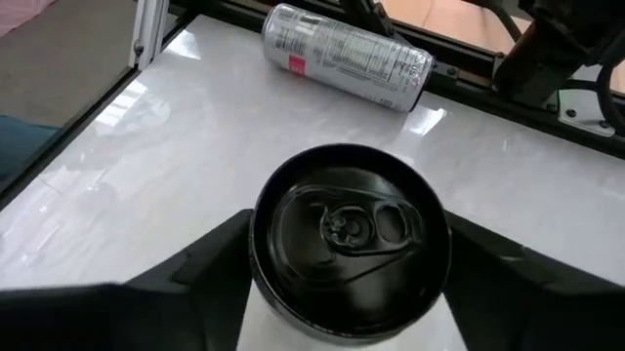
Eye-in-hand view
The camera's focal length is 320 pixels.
Edge to edge, how wide is the white canned beverage at pixel (324, 49)?
a. 5.4 centimeters b. 2.5 centimeters
a.
What's the overall length of the white canned beverage at pixel (324, 49)?
a. 10.1 centimeters b. 4.4 centimeters c. 15.1 centimeters d. 6.7 centimeters
c.
